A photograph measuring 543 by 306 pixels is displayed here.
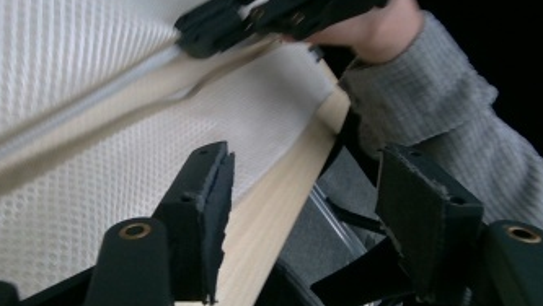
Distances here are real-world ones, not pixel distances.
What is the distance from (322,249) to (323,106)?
1102 mm

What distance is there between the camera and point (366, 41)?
0.798 feet

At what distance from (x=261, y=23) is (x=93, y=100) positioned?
10.1cm

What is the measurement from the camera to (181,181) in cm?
8.4

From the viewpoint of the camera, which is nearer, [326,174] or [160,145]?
[160,145]

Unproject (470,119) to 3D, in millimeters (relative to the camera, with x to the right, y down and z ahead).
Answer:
(160, -27, 281)

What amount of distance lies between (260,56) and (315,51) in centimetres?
11.8

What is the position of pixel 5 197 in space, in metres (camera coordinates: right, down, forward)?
(-0.112, 0.019, 0.149)

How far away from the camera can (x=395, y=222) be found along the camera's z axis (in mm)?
94

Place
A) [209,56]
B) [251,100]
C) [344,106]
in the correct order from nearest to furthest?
1. [209,56]
2. [251,100]
3. [344,106]

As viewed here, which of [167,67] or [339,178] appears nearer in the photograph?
[167,67]

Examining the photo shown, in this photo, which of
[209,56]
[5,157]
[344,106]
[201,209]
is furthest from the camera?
[344,106]

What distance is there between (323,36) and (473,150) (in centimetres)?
16.3

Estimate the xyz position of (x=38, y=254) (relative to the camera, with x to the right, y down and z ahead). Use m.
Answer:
(-0.098, 0.043, 0.149)

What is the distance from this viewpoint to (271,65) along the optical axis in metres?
0.345

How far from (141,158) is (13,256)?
3.01 inches

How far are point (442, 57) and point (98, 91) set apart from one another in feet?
0.792

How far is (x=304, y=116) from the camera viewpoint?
0.357m

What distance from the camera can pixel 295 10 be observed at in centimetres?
19.6

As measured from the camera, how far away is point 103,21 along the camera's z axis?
198 millimetres

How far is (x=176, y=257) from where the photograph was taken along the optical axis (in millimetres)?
77

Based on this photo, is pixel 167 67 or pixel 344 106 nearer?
pixel 167 67

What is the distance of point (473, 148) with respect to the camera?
287 millimetres
